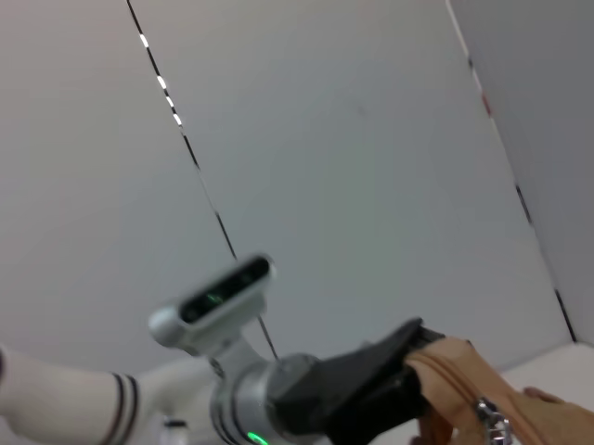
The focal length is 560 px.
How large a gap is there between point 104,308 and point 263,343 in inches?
8.66

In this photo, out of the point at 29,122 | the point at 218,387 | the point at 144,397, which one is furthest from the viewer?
the point at 29,122

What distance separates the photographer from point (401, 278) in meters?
0.812

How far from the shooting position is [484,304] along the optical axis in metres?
0.830

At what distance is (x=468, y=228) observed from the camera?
0.820 metres

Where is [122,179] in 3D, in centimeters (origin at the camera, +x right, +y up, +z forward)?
(-24.1, 5.9, 75.4)

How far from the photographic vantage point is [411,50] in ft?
2.607

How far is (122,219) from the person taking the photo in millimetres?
757

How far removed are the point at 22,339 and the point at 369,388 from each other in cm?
61.1

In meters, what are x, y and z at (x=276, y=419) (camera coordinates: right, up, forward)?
(-0.017, -0.122, 0.352)

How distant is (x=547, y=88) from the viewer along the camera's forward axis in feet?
2.301

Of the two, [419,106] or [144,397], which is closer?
[144,397]

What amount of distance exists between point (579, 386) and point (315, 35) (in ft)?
1.894

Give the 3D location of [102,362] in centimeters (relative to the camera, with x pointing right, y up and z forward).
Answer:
(-27.2, -18.9, 76.7)

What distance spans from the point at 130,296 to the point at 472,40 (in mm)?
592

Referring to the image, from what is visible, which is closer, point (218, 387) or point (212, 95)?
point (218, 387)

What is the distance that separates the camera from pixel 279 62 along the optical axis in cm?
77.2

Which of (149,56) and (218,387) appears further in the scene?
(149,56)

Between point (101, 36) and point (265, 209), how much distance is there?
1.023 feet

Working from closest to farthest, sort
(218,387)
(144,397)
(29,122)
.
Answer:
(218,387) → (144,397) → (29,122)

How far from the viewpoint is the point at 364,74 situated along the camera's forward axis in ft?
2.585

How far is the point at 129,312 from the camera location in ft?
2.511

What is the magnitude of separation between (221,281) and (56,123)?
0.469 m
